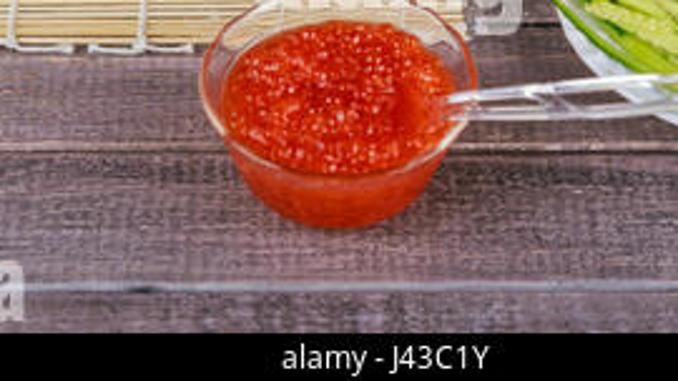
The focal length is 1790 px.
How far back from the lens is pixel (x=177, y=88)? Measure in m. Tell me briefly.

The image puts pixel (x=177, y=88) at a depth of 0.721 m.

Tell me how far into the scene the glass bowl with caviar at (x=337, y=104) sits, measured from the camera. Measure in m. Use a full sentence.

Looking through the camera, the glass bowl with caviar at (x=337, y=104) is about 0.655 m away.

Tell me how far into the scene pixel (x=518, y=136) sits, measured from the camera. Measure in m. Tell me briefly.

Pixel (x=518, y=136) is at a depth of 0.709 m.

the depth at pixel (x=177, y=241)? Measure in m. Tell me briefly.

Looking through the camera, pixel (x=177, y=241) is about 0.670 m away.

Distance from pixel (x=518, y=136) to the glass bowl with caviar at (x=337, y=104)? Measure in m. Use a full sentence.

A string stretched from the glass bowl with caviar at (x=337, y=104) to pixel (x=518, y=136) would measure 0.090 m.

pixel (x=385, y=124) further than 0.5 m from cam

yep

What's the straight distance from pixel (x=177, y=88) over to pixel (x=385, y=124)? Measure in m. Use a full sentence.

The segment joining pixel (x=177, y=88) and pixel (x=385, y=124) has a length of 0.108 m.

